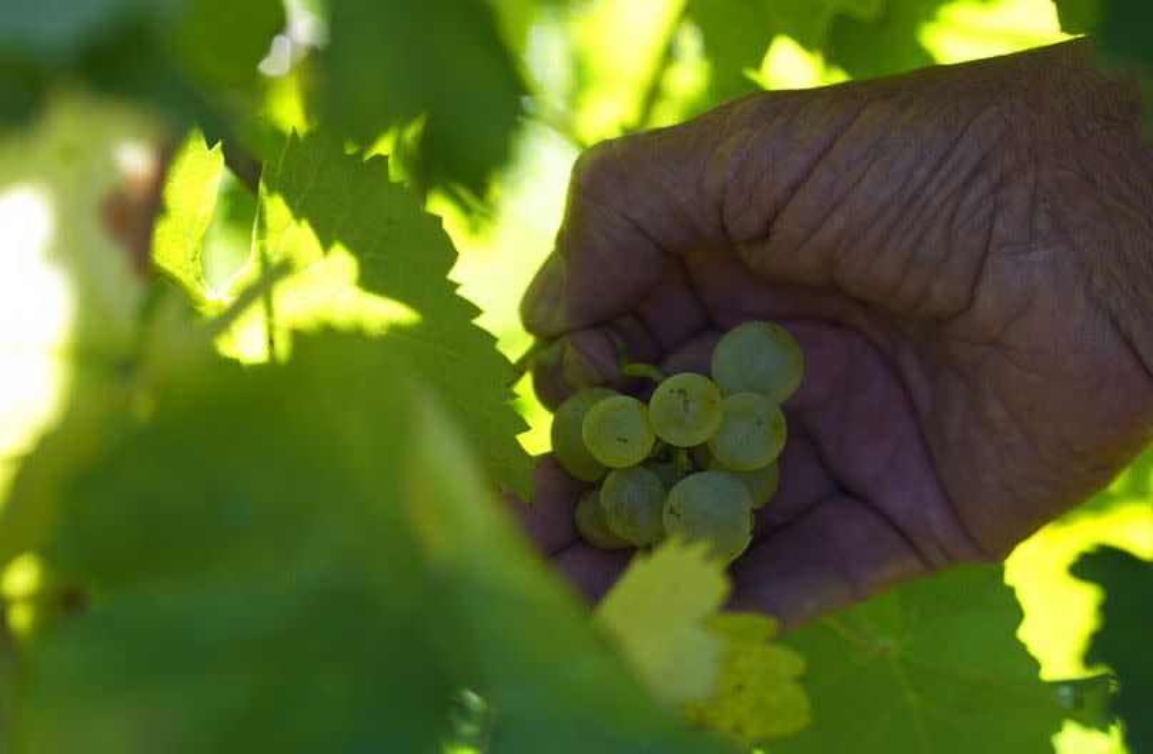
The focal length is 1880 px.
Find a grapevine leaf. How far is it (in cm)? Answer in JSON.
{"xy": [390, 280], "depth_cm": 30.3}
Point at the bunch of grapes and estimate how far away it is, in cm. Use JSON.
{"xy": [684, 447], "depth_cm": 33.9}
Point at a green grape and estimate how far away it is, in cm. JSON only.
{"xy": [711, 511], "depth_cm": 31.9}
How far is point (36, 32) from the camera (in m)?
0.197
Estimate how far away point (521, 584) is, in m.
0.211
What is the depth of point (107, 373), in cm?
21.3
